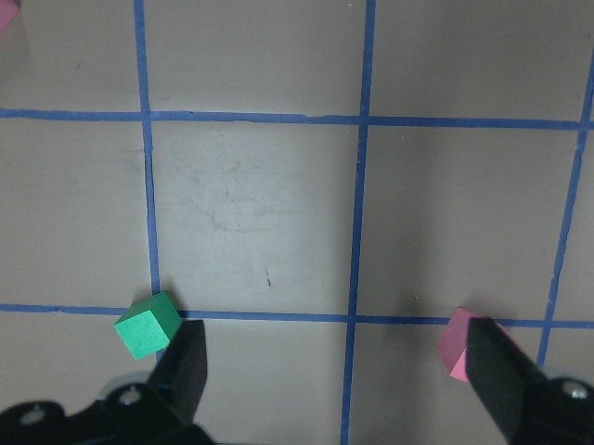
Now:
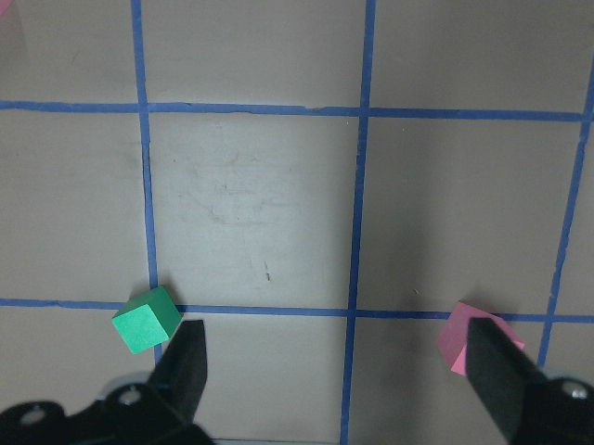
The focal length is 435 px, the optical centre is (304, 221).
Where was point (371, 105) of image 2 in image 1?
[371, 113]
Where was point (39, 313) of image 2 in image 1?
[42, 319]
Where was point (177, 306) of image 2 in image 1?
[179, 311]
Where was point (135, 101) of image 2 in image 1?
[138, 109]
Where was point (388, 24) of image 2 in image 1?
[387, 34]
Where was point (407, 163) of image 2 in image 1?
[407, 171]
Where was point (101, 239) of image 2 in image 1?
[104, 246]
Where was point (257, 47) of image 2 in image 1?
[258, 57]
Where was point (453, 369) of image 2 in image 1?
[452, 374]
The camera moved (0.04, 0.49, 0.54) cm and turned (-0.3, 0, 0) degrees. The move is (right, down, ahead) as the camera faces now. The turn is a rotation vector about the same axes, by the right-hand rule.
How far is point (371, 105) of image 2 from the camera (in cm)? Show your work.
Same point in image 1: (371, 113)
Lens distortion: small
With the camera's turn undone = (371, 113) rotated by (0.3, 0, 0) degrees = (371, 111)
Parallax in y = 111 - 105 = 6 px, too small to triangulate
Depth by eye ≈ 46.4 cm
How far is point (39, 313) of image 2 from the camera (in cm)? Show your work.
Same point in image 1: (42, 319)
Lens distortion: small
With the camera's turn undone = (42, 319) rotated by (0.3, 0, 0) degrees = (42, 317)
Parallax in y = 317 - 313 = 4 px, too small to triangulate
Depth by eye ≈ 53.1 cm
